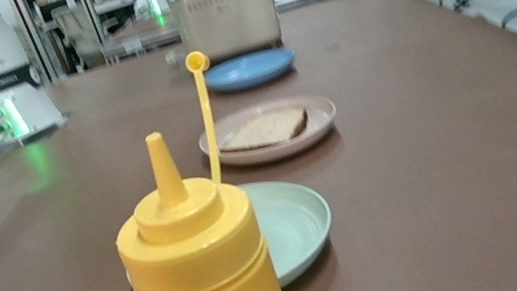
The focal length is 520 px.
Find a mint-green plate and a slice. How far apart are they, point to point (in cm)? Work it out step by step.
Mint-green plate: at (293, 216), depth: about 50.9 cm
Slice: at (273, 127), depth: about 73.6 cm
Difference in the image plane: about 13.0 cm
Depth difference = 73.6 - 50.9 = 22.7 cm
Straight-line distance = sqrt(difference in the image plane^2 + depth difference^2) = sqrt(13.0^2 + 22.7^2) = 26.2 cm
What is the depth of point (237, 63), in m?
1.137
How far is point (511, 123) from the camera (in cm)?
58.5
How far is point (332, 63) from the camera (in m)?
1.008
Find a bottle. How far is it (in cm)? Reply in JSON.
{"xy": [193, 252], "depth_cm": 20.0}
